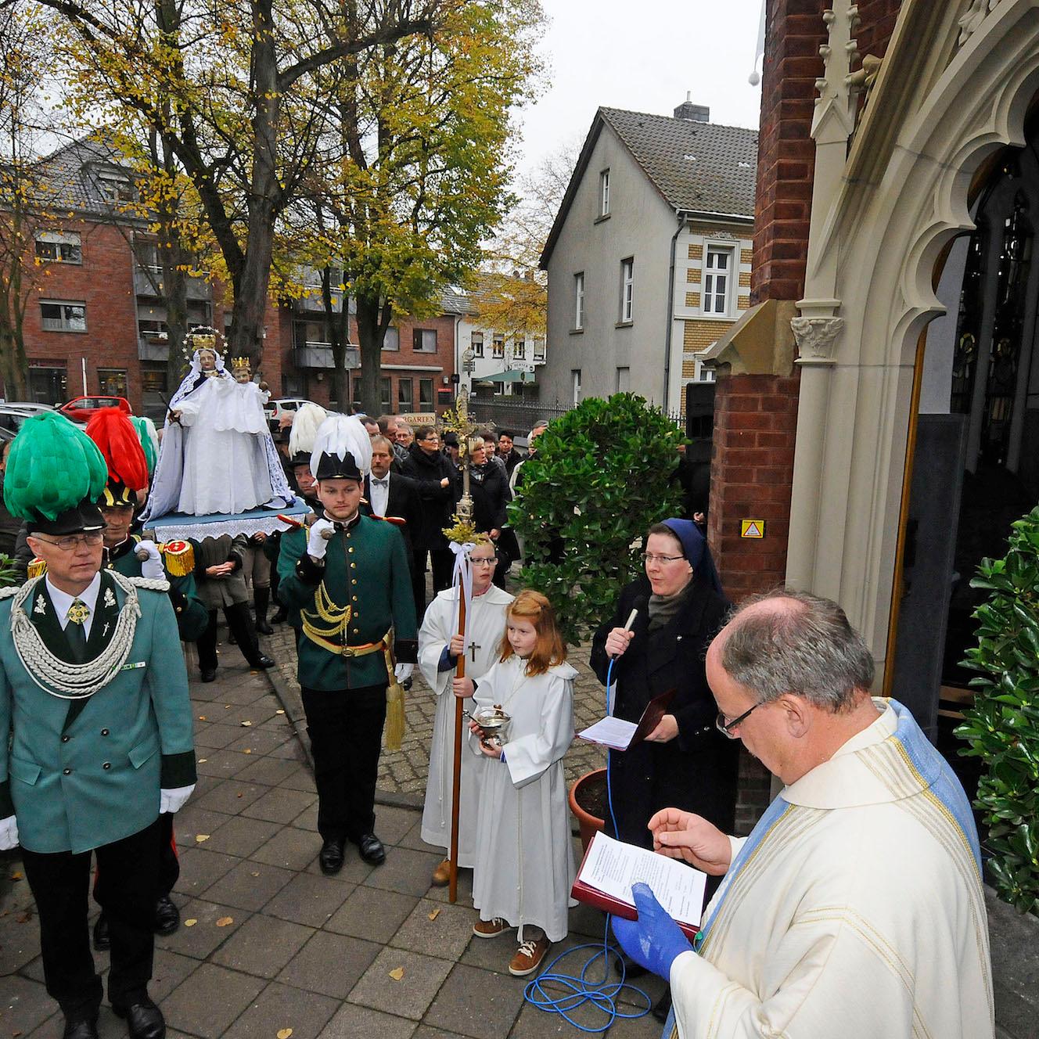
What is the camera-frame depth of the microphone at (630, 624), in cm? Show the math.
Opposite edges: (647, 600), (624, 648)
Real span across the line of sight ≈ 24.9 cm
Apparent span = √((647 − 624)² + (648 − 600)²) = 53 px
Focal length ≈ 750 px
Distance from the camera = focal length × real span / apparent span = 750 × 24.9 / 53 = 352.4 cm
